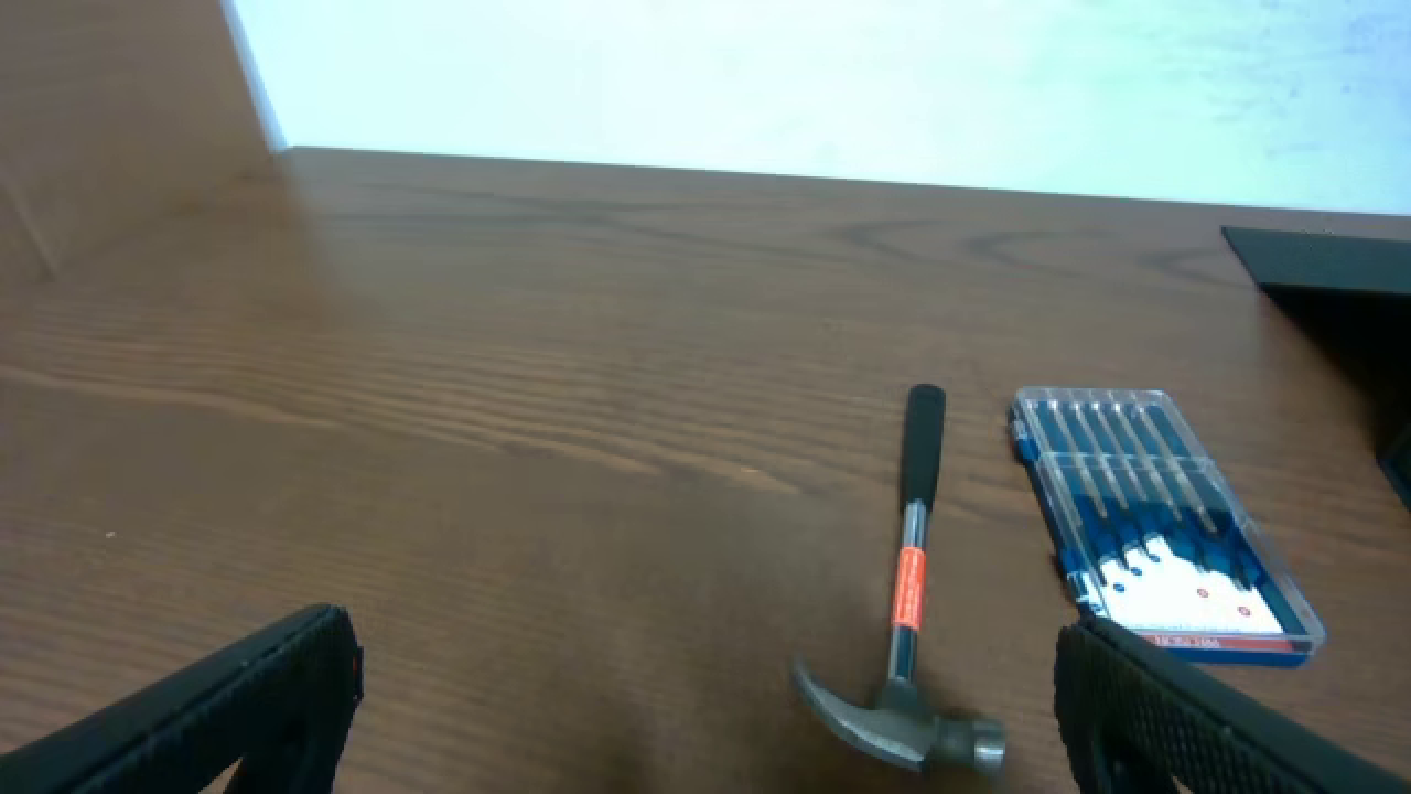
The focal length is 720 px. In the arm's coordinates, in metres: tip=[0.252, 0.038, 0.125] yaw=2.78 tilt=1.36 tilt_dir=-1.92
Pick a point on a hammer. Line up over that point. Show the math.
Hammer: pixel (898, 731)
Going straight down, the gripper lands: below the image
Gap right in the image ≈ 0.054 m
Gap up in the image ≈ 0.052 m
Image right, in the arm's axes = (cos(yaw), sin(yaw)) = (cos(2.78), sin(2.78)) = (-0.935, 0.354)
Image up, in the arm's axes = (-sin(yaw), cos(yaw)) = (-0.354, -0.935)
Move = gap right · image right + gap up · image up = 0.054 · (-0.935, 0.354) + 0.052 · (-0.354, -0.935) = (-0.069, -0.030) m
Goal = tip + move = (0.252, 0.038) + (-0.069, -0.030) = (0.183, 0.008) m
Distance to move = √((-0.069)² + (-0.030)²) = 0.075 m
Lined up before moving (within 0.02 m)? 0.075 ≥ 0.02, so no
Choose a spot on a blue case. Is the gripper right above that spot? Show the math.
Blue case: pixel (1173, 565)
Going straight down, the gripper lands: below the image
Gap right in the image ≈ 0.171 m
Gap up in the image ≈ 0.117 m
Image right, in the arm's axes = (cos(yaw), sin(yaw)) = (cos(2.78), sin(2.78)) = (-0.935, 0.354)
Image up, in the arm's axes = (-sin(yaw), cos(yaw)) = (-0.354, -0.935)
Move = gap right · image right + gap up · image up = 0.171 · (-0.935, 0.354) + 0.117 · (-0.354, -0.935) = (-0.201, -0.049) m
Goal = tip + move = (0.252, 0.038) + (-0.201, -0.049) = (0.051, -0.011) m
Distance to move = √((-0.201)² + (-0.049)²) = 0.207 m
Lined up (within 0.02 m)? 0.207 ≥ 0.02, so no
